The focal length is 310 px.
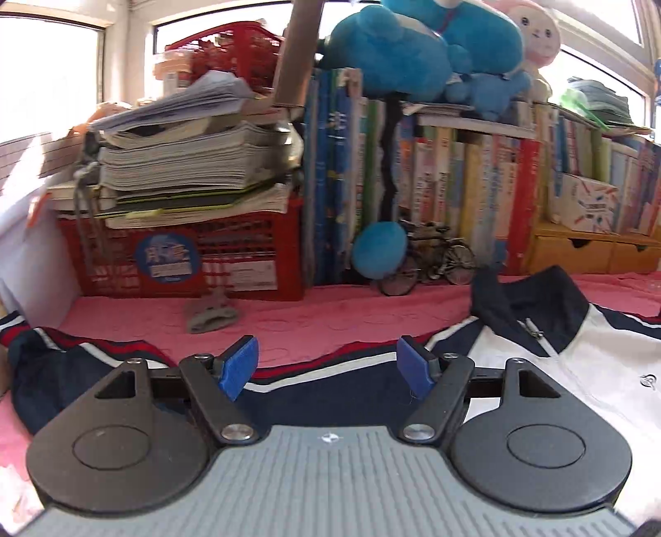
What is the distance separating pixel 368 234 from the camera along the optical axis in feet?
1.266

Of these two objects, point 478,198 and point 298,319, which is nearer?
point 298,319

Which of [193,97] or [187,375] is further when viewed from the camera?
[193,97]

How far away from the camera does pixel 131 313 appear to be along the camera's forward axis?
36.0 centimetres

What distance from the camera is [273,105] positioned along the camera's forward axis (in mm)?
318

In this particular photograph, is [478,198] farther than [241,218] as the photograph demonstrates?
Yes

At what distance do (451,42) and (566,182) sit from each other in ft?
1.053

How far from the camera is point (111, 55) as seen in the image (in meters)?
0.394

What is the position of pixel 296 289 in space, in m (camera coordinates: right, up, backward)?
(-0.044, -0.028, -0.403)

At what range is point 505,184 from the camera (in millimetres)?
417

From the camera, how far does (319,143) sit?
13.74 inches

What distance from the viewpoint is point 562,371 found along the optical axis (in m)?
0.237

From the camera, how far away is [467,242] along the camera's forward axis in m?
0.462

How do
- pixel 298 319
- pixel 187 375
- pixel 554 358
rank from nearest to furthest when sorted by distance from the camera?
pixel 187 375 < pixel 554 358 < pixel 298 319

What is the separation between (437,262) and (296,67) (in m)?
0.326

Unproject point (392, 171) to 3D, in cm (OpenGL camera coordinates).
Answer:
(8.2, 12.6, -38.4)

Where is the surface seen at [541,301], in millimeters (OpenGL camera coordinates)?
(290, -46, -348)

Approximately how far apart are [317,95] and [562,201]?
0.469 m

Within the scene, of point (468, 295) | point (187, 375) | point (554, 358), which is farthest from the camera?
point (468, 295)

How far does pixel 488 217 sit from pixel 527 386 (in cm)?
42.9

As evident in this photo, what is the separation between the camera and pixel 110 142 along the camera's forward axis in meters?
0.301

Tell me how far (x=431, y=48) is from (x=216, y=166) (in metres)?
0.314

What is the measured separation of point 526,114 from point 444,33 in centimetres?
19.5
